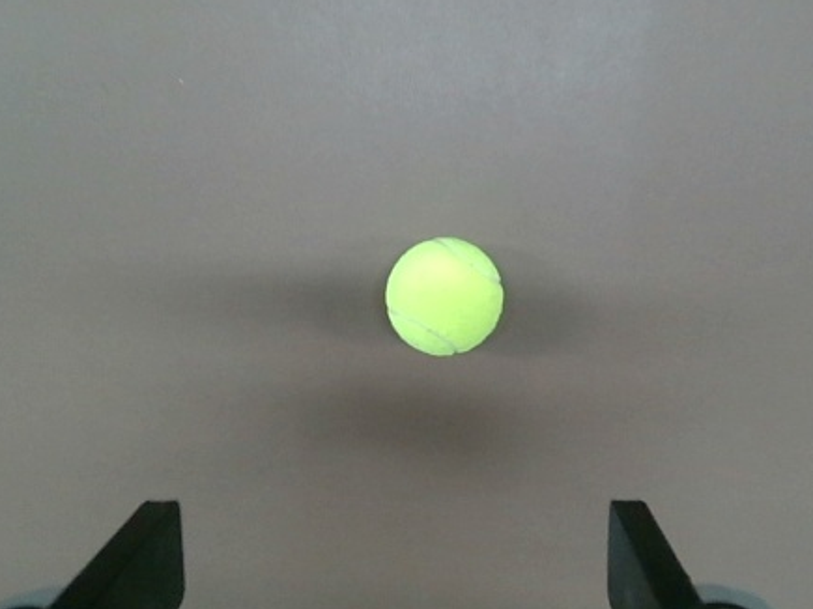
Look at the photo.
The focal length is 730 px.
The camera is 43.5 cm above the floor.
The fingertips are 28.0 cm off the floor.
